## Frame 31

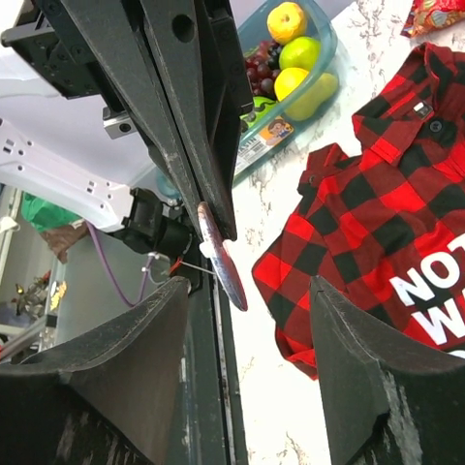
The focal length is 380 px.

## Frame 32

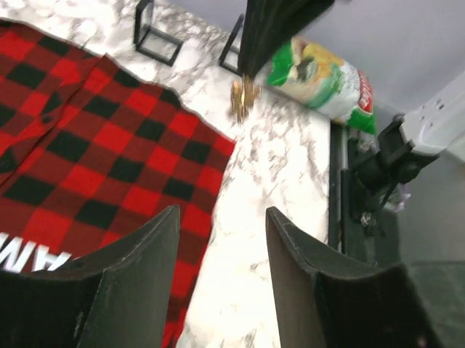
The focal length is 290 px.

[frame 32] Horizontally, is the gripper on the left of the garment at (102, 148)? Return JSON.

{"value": false}

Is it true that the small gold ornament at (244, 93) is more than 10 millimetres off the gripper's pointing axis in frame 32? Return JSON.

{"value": true}

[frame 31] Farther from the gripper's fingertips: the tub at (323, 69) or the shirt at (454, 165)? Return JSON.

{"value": "tub"}

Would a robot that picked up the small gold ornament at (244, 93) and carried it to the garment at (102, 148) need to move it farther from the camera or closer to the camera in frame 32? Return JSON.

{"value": "farther"}

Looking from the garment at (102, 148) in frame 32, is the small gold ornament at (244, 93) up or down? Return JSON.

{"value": "up"}

